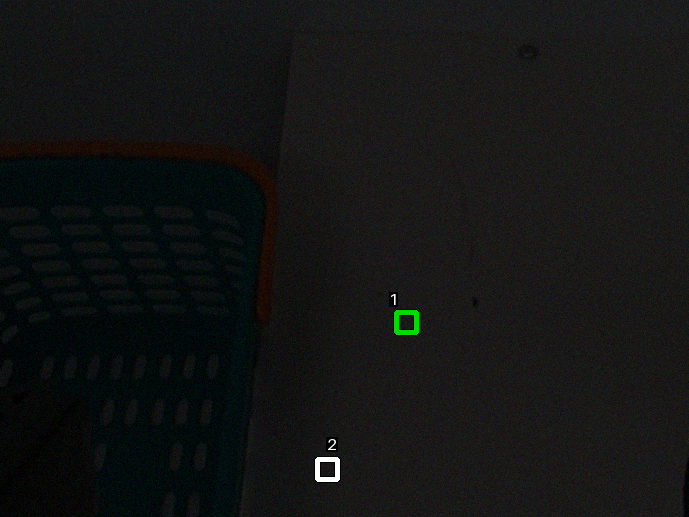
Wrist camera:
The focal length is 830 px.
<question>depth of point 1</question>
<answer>49.3 centimeters</answer>
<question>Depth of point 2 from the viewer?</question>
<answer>45.1 centimeters</answer>
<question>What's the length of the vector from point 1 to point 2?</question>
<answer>9.9 centimeters</answer>
